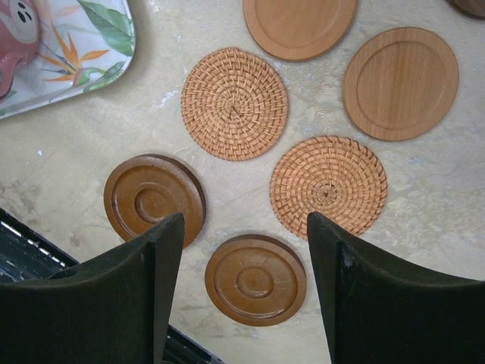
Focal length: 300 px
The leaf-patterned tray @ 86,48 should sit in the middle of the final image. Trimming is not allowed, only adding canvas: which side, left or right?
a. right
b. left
b

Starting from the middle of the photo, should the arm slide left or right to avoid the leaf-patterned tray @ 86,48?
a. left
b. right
b

